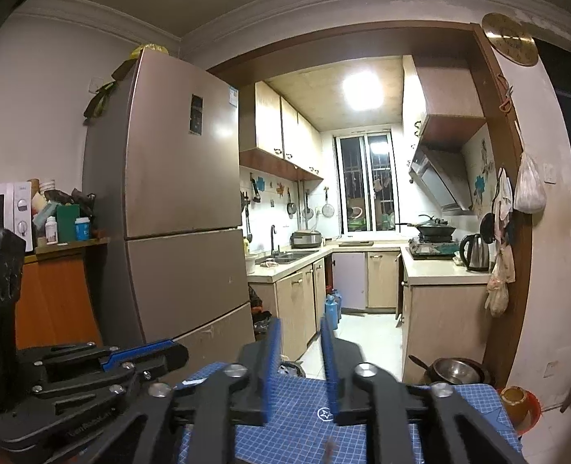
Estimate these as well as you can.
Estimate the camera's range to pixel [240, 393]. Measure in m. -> 0.067 m
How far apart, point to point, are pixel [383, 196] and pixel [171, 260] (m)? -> 2.946 m
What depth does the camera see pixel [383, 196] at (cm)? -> 314.6 cm
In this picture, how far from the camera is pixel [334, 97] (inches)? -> 89.1 in
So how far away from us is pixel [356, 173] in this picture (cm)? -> 325.1 cm
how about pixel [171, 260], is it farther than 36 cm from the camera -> yes
